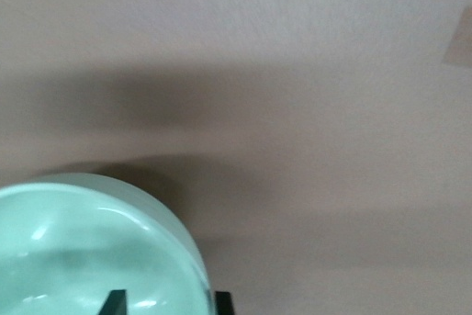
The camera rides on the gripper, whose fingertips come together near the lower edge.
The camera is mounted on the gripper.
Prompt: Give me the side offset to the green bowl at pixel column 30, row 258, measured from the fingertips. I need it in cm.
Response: 7.7 cm left

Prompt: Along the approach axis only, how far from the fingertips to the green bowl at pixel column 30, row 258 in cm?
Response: around 2.8 cm

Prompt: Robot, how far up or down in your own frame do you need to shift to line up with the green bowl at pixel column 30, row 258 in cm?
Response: 1.6 cm up

